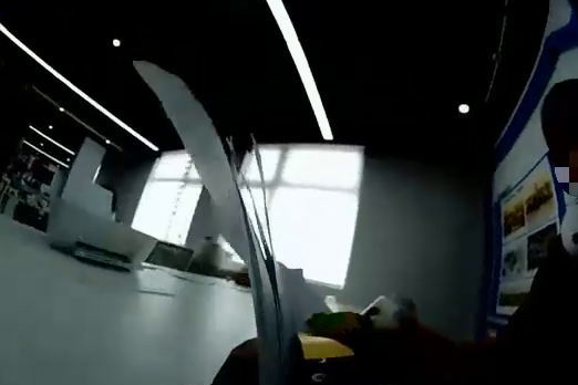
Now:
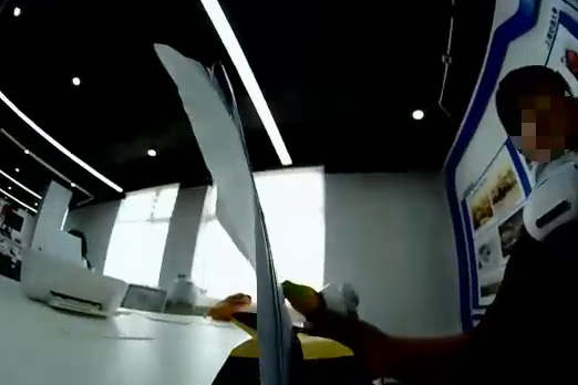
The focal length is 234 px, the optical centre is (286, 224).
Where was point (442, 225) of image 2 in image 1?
[473, 224]
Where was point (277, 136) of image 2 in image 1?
[321, 112]
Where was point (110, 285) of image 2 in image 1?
[137, 240]
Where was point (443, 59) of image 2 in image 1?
[493, 56]
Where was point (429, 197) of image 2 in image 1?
[464, 193]
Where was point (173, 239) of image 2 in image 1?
[204, 201]
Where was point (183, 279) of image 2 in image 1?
[210, 241]
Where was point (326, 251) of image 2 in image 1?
[356, 231]
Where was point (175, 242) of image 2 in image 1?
[206, 204]
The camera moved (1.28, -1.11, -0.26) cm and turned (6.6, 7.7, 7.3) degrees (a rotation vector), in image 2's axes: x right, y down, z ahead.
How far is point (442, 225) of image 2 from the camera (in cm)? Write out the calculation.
In image 1: (473, 224)
Lens distortion: too large to triangulate
Depth by eye ≈ 224.4 cm
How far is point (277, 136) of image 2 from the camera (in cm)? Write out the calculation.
In image 1: (321, 112)
Lens distortion: too large to triangulate
Depth by eye ≈ 232.1 cm
